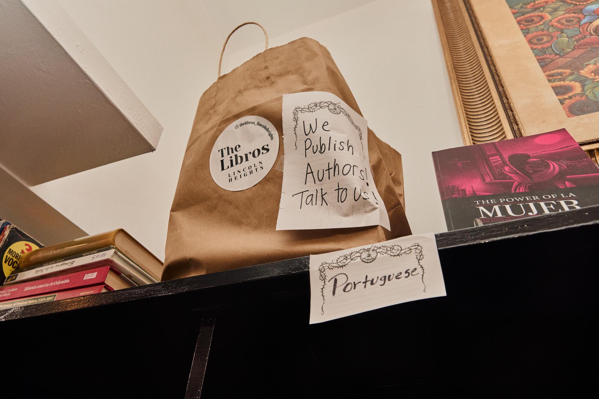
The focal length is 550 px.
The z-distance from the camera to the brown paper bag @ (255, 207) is 27 in.
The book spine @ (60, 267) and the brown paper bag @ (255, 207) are 14 in apart.
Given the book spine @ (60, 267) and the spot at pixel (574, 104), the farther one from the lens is the spot at pixel (574, 104).
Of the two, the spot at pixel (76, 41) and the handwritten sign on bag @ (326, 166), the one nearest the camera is the handwritten sign on bag @ (326, 166).
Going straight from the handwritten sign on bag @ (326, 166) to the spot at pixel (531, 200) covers 10 in.
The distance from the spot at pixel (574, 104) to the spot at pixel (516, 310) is 21 in.
